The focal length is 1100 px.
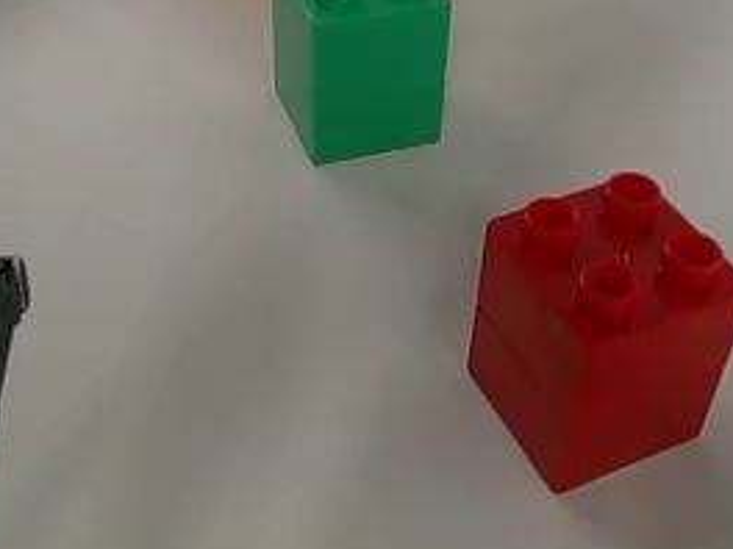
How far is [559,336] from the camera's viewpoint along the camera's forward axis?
165 mm

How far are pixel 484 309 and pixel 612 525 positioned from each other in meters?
0.041

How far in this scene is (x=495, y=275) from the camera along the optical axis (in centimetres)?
17.9

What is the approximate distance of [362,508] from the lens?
182mm

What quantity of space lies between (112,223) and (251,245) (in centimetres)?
3.0

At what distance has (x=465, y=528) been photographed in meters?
0.180

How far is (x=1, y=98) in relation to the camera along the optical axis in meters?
0.260

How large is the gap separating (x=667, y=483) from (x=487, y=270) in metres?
0.047

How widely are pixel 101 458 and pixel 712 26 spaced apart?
19.4 centimetres

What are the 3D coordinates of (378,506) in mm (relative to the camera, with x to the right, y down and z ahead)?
(2, 38, 182)

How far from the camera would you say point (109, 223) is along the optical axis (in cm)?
23.0

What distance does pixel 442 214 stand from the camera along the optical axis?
234 mm

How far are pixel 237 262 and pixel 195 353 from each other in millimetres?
25

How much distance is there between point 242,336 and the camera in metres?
0.208

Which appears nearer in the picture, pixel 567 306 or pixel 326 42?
pixel 567 306

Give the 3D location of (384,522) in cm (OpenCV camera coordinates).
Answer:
(0.3, 4.0, 18.0)

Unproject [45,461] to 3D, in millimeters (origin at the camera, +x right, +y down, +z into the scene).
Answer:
(-54, 32, 187)

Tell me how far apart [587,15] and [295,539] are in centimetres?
17.3

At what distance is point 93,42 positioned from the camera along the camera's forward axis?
277 mm
